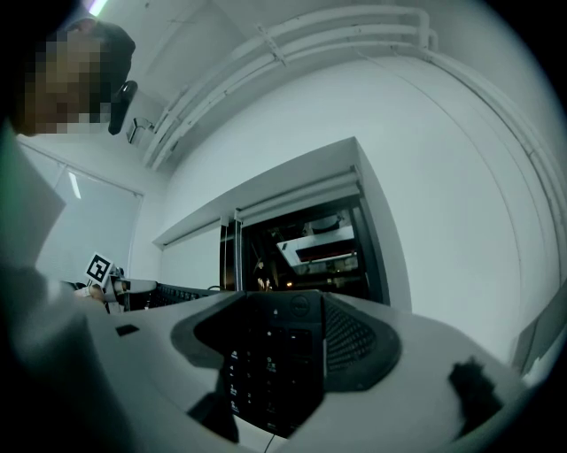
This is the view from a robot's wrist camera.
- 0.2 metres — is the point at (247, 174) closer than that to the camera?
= no
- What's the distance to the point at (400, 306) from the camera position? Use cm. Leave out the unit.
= 30.6
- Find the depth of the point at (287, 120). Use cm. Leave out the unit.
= 60.4
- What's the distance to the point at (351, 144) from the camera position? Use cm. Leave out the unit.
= 43.9
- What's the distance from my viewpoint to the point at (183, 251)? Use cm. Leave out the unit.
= 102.9
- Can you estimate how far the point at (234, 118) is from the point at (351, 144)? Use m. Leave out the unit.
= 1.163
